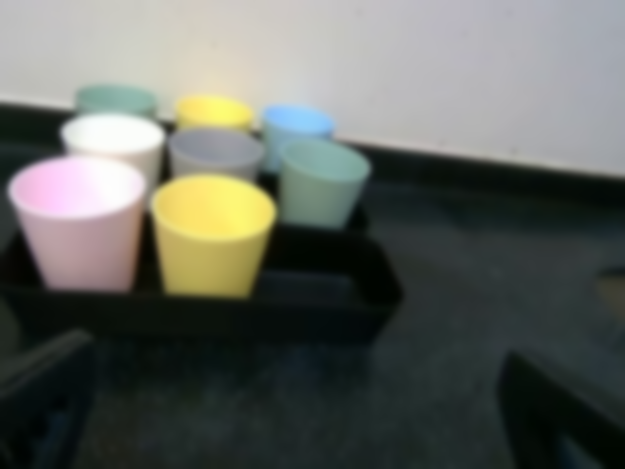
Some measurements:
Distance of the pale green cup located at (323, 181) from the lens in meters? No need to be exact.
0.32 m
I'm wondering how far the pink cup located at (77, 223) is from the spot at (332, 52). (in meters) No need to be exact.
0.32 m
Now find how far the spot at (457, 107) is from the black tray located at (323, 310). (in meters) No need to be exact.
0.34 m
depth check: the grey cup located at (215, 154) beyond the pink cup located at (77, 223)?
yes
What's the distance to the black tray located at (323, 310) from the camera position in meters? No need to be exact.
0.27 m
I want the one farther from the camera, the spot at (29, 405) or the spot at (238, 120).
the spot at (238, 120)
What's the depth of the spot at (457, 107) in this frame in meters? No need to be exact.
0.50 m
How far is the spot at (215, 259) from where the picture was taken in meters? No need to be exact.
0.24 m
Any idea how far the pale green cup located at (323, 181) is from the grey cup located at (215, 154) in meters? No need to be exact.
0.10 m
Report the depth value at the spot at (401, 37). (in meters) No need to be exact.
0.45 m
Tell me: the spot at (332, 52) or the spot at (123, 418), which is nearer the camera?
the spot at (123, 418)
